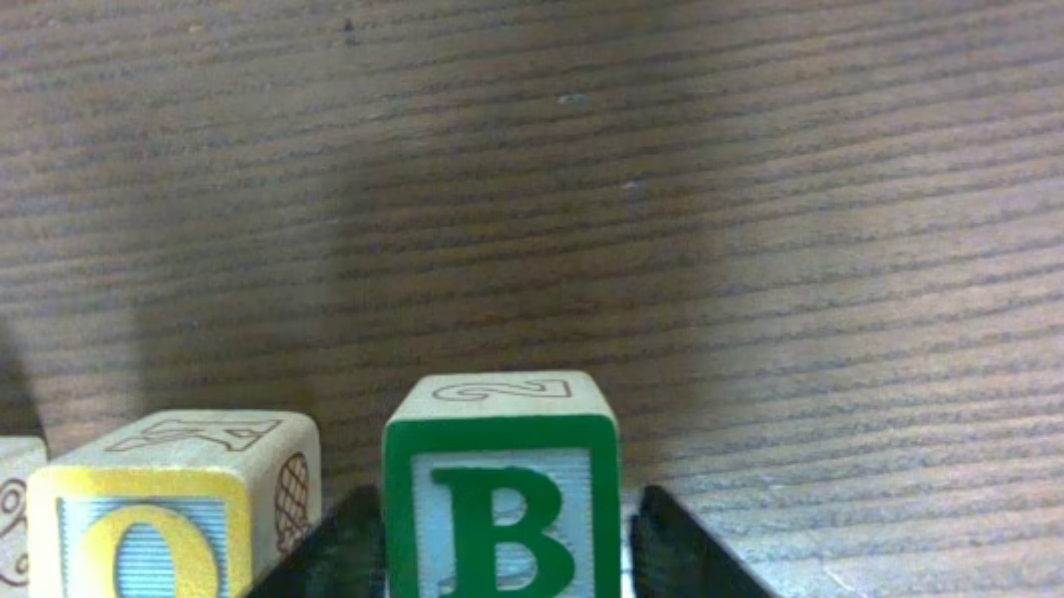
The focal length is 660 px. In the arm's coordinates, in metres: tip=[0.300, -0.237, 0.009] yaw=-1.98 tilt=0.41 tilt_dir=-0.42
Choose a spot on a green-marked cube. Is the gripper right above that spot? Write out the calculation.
Green-marked cube: pixel (500, 442)
Where the gripper would land: (496, 523)
Offset right in the picture ≈ 0.000 m
Offset up in the picture ≈ 0.017 m
Picture right, in the arm's axes = (cos(yaw), sin(yaw)) = (cos(-1.98), sin(-1.98)) = (-0.398, -0.917)
Picture up, in the arm's axes = (-sin(yaw), cos(yaw)) = (0.917, -0.398)
Move = offset right × picture right + offset up × picture up = 0.000 × (-0.398, -0.917) + 0.017 × (0.917, -0.398) = (0.016, -0.007) m
New position = tip + move = (0.300, -0.237) + (0.016, -0.007) = (0.316, -0.244) m
Distance to move = √(0.016² + (-0.007)²) = 0.017 m
Lined up (within 0.02 m)? 0.017 < 0.02, so yes
